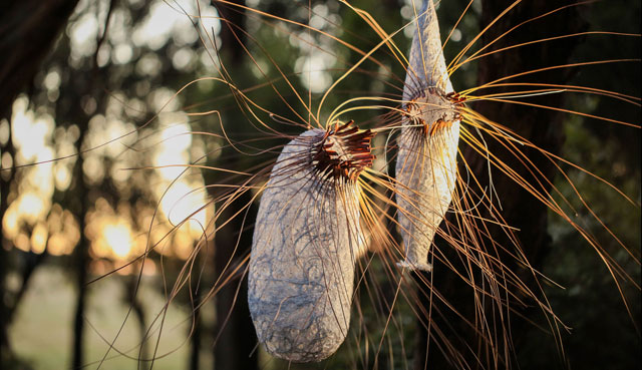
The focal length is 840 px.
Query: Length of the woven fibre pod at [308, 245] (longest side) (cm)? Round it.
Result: It's 30 centimeters long.
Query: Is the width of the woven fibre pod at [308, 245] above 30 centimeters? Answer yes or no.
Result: No
